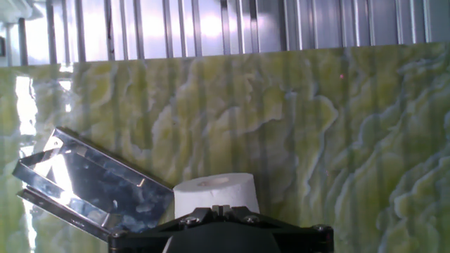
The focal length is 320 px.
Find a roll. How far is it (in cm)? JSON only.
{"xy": [223, 189], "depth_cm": 34.2}
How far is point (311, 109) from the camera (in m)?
0.439
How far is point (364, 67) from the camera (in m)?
0.441
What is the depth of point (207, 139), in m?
0.437
